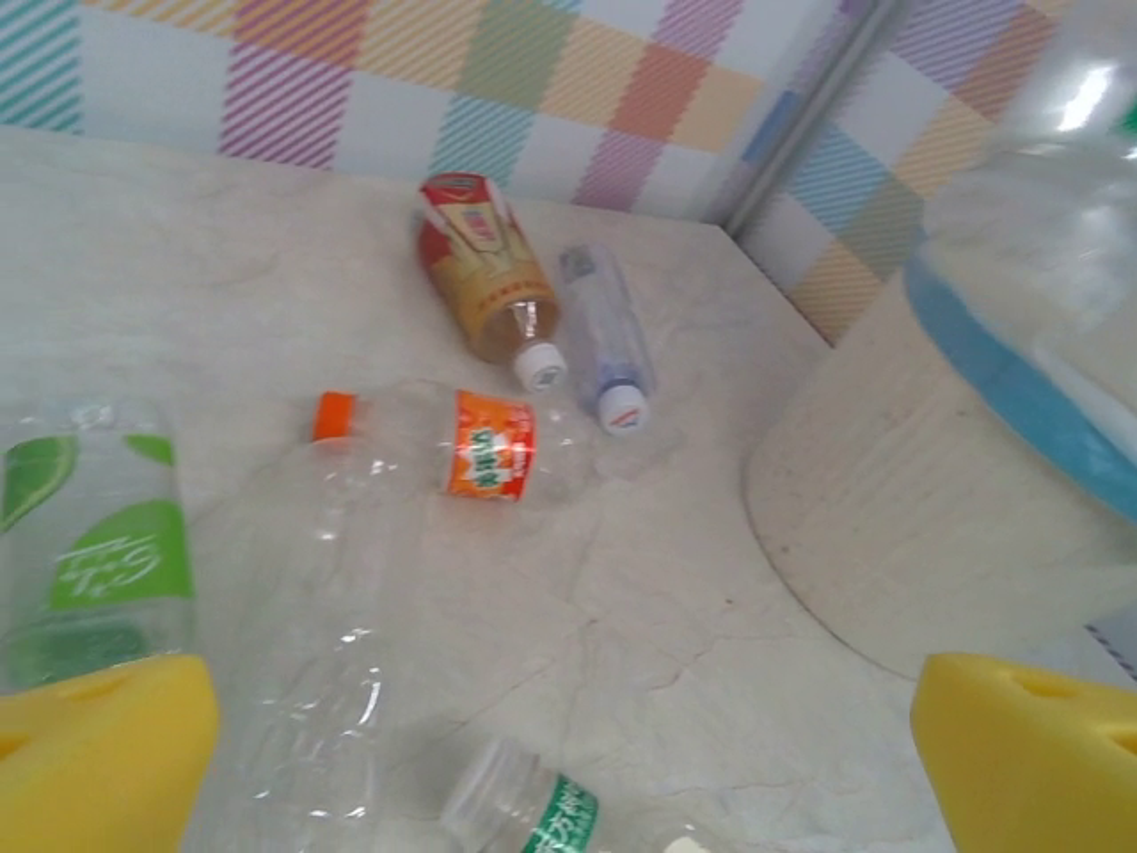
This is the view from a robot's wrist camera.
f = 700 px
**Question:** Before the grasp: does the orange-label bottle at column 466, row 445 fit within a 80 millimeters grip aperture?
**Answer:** yes

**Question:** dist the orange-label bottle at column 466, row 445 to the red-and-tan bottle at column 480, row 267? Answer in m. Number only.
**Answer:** 0.155

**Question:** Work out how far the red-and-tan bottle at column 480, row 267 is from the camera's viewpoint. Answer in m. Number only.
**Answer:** 0.461

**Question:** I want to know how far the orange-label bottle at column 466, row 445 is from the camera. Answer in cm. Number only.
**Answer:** 35.6

